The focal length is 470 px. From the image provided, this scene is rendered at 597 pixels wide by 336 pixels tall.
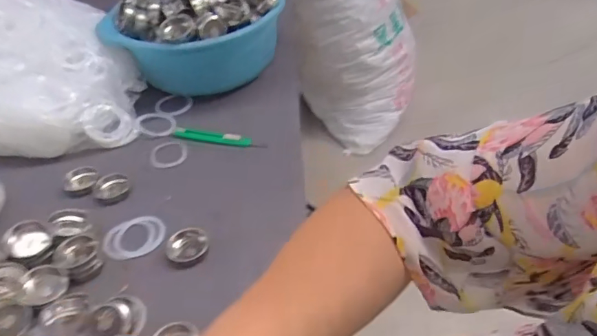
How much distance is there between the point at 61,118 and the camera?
64.6cm

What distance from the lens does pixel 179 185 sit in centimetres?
63.7

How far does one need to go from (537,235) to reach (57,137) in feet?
2.046

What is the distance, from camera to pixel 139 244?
0.552m

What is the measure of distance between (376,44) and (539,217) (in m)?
1.375

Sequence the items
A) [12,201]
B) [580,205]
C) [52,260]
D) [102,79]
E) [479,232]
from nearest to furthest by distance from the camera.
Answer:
[580,205], [479,232], [52,260], [12,201], [102,79]

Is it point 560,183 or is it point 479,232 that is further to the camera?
point 479,232

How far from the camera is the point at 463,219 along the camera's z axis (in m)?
0.274

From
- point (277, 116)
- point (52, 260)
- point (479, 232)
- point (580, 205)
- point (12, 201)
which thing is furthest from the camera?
point (277, 116)

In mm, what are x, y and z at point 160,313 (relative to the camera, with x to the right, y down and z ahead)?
(-152, 160, 516)

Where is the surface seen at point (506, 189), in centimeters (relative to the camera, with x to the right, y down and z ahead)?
(11.6, 1.2, 26.1)

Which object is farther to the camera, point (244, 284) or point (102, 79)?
point (102, 79)

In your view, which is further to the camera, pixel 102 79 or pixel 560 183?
pixel 102 79

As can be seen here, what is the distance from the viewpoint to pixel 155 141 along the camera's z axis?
695 millimetres

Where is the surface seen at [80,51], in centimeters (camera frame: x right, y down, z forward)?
(-33.0, -17.5, 70.9)

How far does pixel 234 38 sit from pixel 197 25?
0.056m

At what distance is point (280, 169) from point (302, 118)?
0.924m

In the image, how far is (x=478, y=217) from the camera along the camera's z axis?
0.272m

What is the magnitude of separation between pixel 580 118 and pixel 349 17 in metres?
1.270

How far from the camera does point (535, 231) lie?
25.7 centimetres

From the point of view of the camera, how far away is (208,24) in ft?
2.212

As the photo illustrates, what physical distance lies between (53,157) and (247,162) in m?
0.281

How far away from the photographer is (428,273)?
0.281 metres
